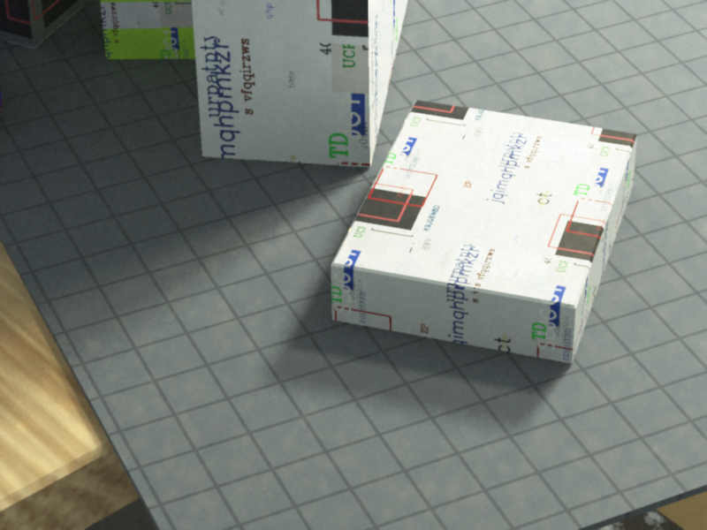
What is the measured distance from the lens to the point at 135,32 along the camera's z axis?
0.74 m

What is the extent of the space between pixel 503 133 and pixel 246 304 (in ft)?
0.34

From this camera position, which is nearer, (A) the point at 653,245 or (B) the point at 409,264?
(B) the point at 409,264

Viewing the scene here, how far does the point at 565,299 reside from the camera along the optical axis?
601 mm

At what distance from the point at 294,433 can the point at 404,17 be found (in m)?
0.23

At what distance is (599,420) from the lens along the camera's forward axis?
0.59 m

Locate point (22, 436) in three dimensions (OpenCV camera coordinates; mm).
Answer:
(-95, 49, 595)

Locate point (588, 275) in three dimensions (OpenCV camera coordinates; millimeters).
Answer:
(69, 3, 613)

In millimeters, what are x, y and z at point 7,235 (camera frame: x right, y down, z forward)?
(-111, -9, 667)

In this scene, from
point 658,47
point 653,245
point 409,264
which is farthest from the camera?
point 658,47

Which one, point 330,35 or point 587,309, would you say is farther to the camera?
point 330,35

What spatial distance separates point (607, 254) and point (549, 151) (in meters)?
0.04

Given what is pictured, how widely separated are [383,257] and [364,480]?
2.98 inches

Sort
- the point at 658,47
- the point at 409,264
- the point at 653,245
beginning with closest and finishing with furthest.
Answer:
the point at 409,264, the point at 653,245, the point at 658,47

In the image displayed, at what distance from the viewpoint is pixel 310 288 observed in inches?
25.33

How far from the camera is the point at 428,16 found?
77.2cm

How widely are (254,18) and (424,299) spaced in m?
0.12

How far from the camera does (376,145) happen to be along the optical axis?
0.70 m

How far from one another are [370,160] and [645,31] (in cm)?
13.2

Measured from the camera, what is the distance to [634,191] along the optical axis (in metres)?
0.68

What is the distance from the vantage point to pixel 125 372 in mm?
613

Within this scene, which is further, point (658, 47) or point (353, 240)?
point (658, 47)

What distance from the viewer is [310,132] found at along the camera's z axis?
0.69 metres
